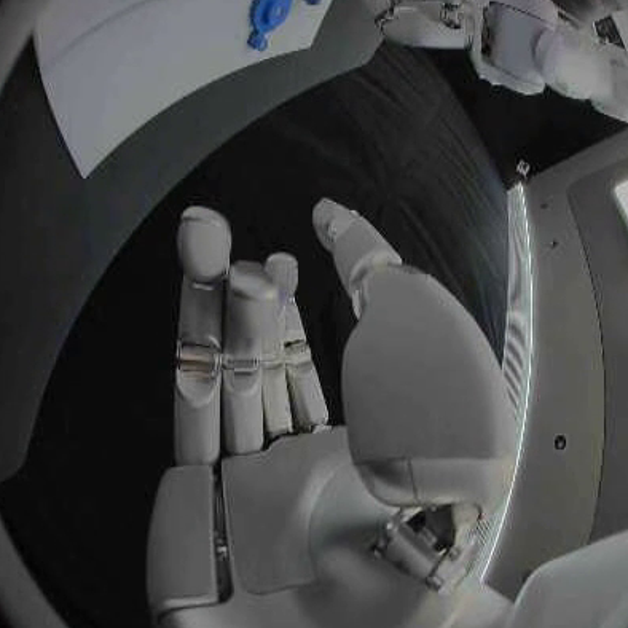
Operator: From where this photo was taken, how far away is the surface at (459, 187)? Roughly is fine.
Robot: 133cm
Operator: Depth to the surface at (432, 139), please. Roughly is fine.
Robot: 126cm
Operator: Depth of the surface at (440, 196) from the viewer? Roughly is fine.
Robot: 118cm
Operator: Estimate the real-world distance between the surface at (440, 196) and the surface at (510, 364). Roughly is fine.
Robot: 116cm
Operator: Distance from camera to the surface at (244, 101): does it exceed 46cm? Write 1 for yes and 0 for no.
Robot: 0
